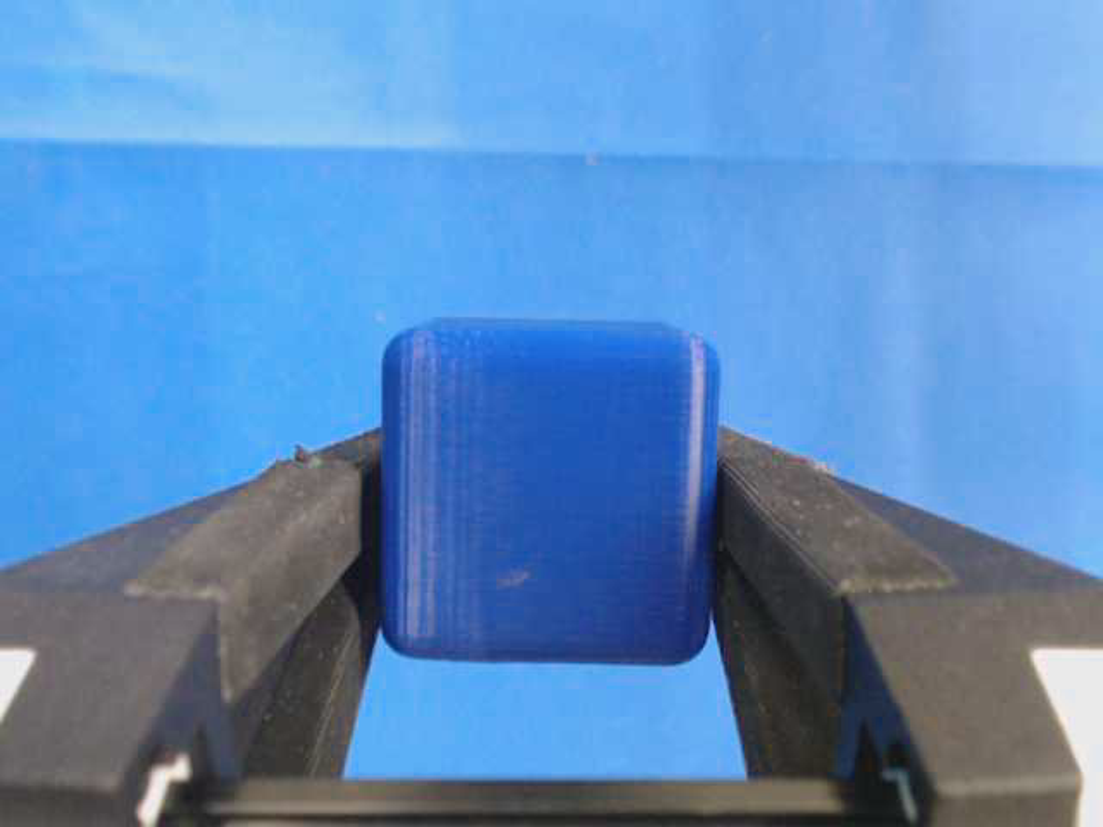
range to the blue block: 0.13 meters
width across the blue block: 0.04 meters
